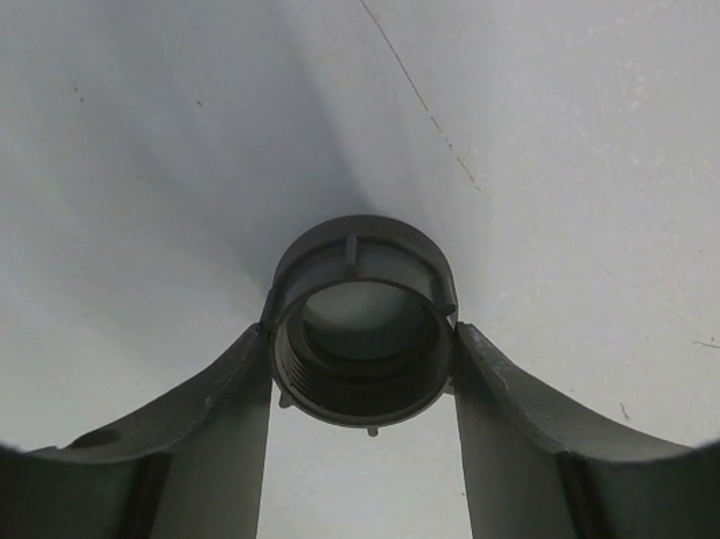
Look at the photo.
### Looking at this photo, what's the depth of the surface at (368, 249)? Use inches.
I'd say 5.4 inches.

### Say which is more distant from the camera: the surface at (400, 415) or the surface at (69, 413).
That's the surface at (69, 413).

### How far is the surface at (216, 122) from me, looking through this camera? Use inches.
The surface at (216, 122) sits about 5.6 inches away.

### Verify: the surface at (114, 126) has smaller depth from the camera than the surface at (553, 527). Answer yes or no.
no

### I'd like the distance from the camera to the surface at (72, 386). Use inches.
The camera is 7.4 inches from the surface at (72, 386).

### I want to know how far the surface at (72, 386) is from the surface at (368, 249). Use inches.
It comes to 4.9 inches.

